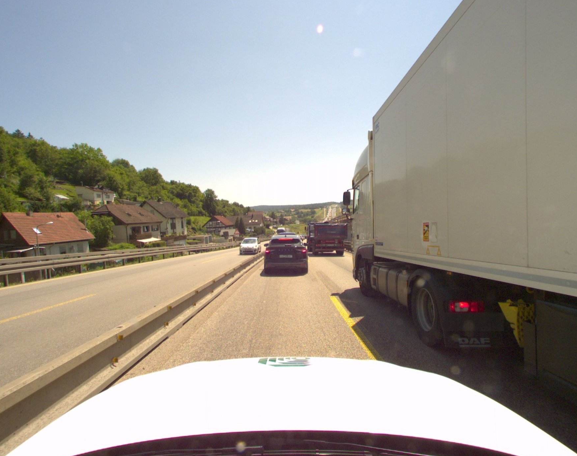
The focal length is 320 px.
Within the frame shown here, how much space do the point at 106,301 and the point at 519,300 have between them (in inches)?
323

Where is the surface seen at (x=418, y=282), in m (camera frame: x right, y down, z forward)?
(1.91, 0.79, 4.76)

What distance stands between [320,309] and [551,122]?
5.08 meters

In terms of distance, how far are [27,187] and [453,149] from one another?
329 ft

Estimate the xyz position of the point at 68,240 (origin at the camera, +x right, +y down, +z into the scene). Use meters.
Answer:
(-32.94, 1.94, 47.09)

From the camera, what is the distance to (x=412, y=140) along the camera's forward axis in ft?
15.6

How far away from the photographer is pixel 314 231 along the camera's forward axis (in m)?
25.1

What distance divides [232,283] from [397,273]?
626 centimetres

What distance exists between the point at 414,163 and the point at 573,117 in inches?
99.1

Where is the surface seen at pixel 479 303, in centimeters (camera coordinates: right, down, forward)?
(209, 82, 355)

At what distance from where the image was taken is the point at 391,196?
18.5 feet

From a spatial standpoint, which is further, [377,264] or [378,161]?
[377,264]

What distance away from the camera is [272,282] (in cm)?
1057

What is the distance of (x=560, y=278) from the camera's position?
2.29m

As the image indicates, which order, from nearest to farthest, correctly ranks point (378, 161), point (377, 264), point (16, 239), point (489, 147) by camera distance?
point (489, 147) < point (378, 161) < point (377, 264) < point (16, 239)

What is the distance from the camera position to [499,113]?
9.50ft

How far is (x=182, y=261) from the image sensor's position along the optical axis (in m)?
20.5

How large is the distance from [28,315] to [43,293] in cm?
333

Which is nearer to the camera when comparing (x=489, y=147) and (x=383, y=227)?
(x=489, y=147)

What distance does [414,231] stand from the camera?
15.2 feet

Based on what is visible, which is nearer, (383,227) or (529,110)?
(529,110)

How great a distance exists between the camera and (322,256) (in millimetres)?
24738

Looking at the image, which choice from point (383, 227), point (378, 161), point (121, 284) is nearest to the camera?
point (383, 227)
